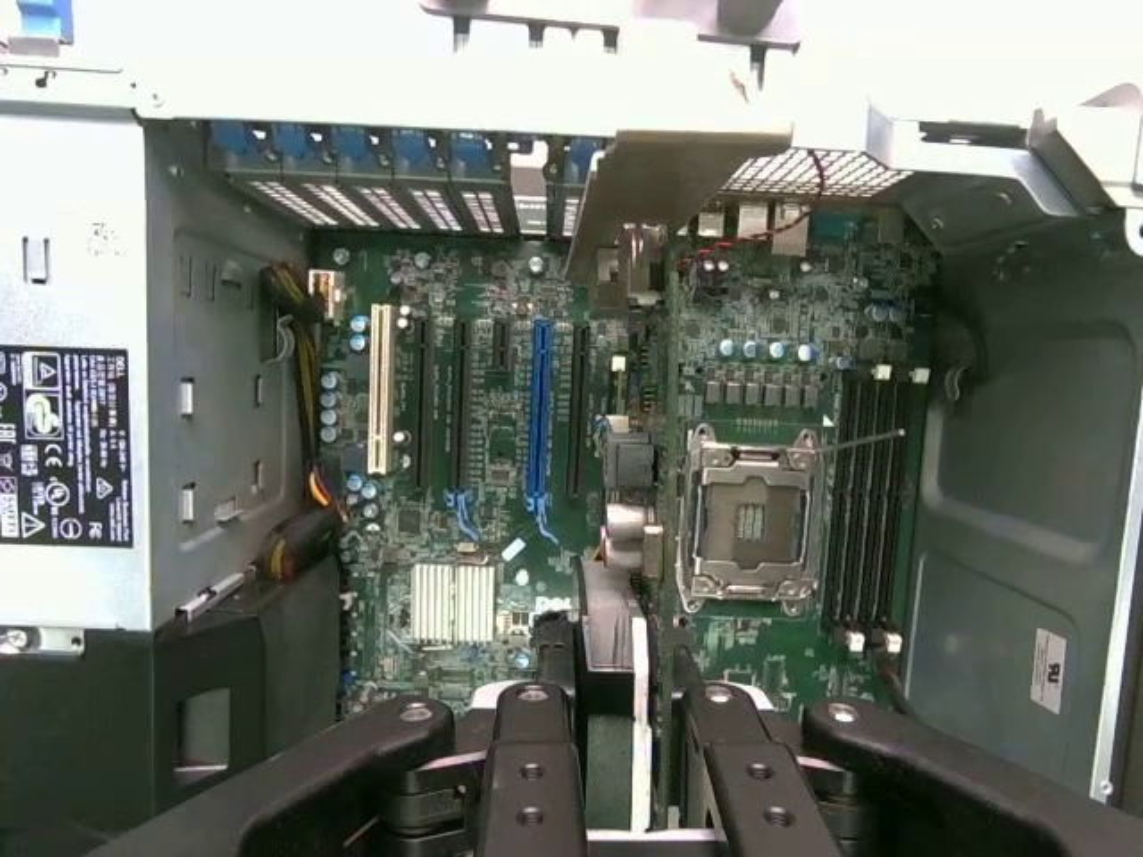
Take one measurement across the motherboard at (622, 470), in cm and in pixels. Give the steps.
Physical size ~ 30.6 cm
Endpoints: (344, 482), (918, 459)
Size in the image = sqrt((918 - 344)**2 + (482 - 459)**2) = 574 px
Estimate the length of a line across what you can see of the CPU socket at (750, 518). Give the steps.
Physical size ~ 8.2 cm
Endpoints: (746, 598), (754, 446)
Size in the image = sqrt((754 - 746)**2 + (598 - 446)**2) = 152 px
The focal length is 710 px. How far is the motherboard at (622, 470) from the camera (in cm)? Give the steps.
Distance = focal length * physical size / size in the image = 710 * 30.6 / 574 = 37.9 cm
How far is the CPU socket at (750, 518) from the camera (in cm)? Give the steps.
Distance = focal length * physical size / size in the image = 710 * 8.2 / 152 = 38.3 cm
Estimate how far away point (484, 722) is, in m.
0.108
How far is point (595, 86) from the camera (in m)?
0.213
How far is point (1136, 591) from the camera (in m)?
0.234
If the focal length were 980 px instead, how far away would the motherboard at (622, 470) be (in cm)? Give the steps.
Distance = focal length * physical size / size in the image = 980 * 30.6 / 574 = 52.2 cm
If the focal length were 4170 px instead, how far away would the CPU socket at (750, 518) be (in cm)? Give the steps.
Distance = focal length * physical size / size in the image = 4170 * 8.2 / 152 = 225.0 cm
